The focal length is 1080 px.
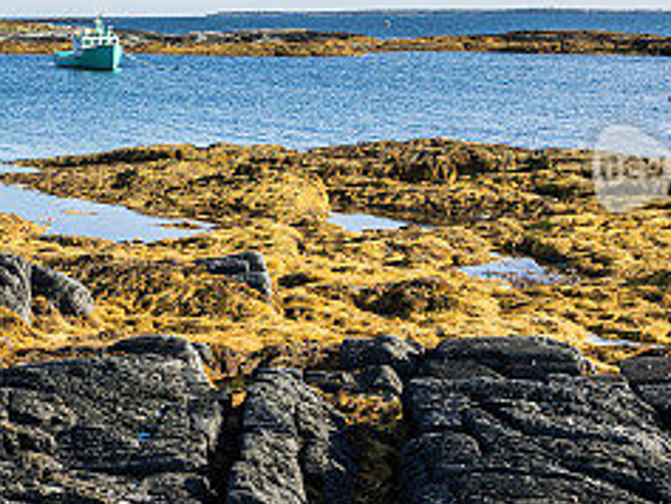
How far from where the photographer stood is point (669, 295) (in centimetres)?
2469

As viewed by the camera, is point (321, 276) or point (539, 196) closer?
point (321, 276)

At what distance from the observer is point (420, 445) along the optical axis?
13546 mm

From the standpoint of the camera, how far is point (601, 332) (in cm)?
2173

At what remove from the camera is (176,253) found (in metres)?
26.5

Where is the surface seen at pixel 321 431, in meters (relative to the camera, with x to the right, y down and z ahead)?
(-0.26, 2.23, 14.04)

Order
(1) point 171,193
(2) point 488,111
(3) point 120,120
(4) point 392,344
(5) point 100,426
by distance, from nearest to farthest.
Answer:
(5) point 100,426
(4) point 392,344
(1) point 171,193
(3) point 120,120
(2) point 488,111

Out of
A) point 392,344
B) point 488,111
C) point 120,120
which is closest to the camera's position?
point 392,344

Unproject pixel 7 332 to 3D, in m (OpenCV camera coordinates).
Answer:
(-5.60, 1.42, 17.89)

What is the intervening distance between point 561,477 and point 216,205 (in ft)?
72.7

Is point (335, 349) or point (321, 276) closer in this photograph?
point (335, 349)

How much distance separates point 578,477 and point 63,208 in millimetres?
23479

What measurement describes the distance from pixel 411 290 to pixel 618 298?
451cm

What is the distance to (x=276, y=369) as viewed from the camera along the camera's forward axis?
15.9 m

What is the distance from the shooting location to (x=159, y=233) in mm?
29700

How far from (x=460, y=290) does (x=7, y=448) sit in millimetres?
13447

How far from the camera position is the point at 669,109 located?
7973cm

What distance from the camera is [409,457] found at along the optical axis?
13525 mm

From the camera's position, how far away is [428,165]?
40.2 m

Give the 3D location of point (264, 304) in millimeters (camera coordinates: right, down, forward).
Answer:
(-1479, 1025, 21656)

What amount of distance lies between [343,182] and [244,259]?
1584 centimetres

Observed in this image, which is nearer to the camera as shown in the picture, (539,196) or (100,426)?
(100,426)

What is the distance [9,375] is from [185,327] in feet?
20.4
